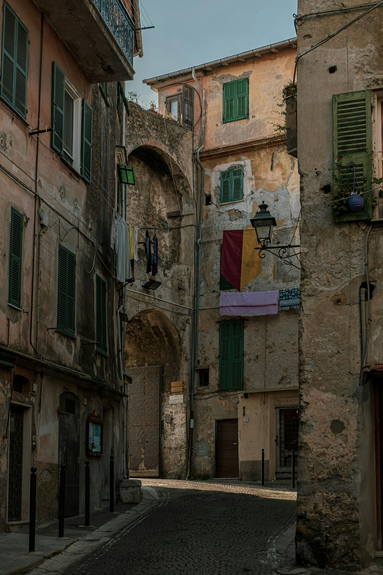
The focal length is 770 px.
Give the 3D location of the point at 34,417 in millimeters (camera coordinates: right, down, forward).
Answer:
(-2397, 1995, 11797)

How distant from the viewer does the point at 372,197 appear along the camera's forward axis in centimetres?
896

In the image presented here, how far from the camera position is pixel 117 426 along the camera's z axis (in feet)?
56.5

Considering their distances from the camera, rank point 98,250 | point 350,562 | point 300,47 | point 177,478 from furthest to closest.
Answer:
point 177,478, point 98,250, point 300,47, point 350,562

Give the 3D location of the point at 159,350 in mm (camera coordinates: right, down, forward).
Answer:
(-1074, 2081, 25531)

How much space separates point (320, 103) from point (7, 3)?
5308 mm

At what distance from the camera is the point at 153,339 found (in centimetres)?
2553

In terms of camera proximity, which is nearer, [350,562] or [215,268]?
[350,562]

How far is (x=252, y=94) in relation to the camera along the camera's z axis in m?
25.8

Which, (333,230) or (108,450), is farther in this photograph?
(108,450)

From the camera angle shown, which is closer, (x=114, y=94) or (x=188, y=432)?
(x=114, y=94)

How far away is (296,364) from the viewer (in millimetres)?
23031

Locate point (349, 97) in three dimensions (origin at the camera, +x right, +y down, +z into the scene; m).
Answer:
(1.89, -2.28, 9.26)

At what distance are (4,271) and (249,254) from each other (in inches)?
537

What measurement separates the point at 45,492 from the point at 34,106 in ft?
20.4

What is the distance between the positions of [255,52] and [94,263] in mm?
13035

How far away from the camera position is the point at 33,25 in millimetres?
12867

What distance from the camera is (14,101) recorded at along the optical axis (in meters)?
11.7

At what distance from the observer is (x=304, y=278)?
29.7ft

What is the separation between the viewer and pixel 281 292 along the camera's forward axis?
23.6m

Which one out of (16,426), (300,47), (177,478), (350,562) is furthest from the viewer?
(177,478)

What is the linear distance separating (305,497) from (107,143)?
11027 mm

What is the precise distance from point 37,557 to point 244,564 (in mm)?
2217
